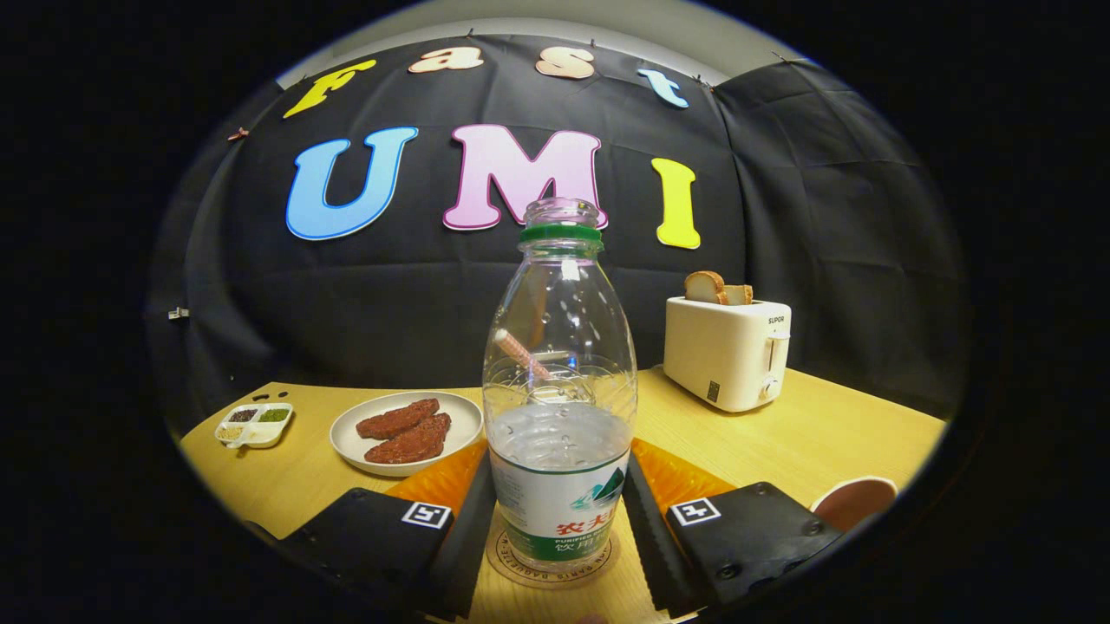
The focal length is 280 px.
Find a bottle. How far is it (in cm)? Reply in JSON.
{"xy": [560, 354], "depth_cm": 9.4}
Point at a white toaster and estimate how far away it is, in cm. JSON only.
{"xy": [726, 341], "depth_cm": 32.2}
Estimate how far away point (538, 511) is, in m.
0.091
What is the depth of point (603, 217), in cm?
57.1
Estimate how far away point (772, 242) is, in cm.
69.2
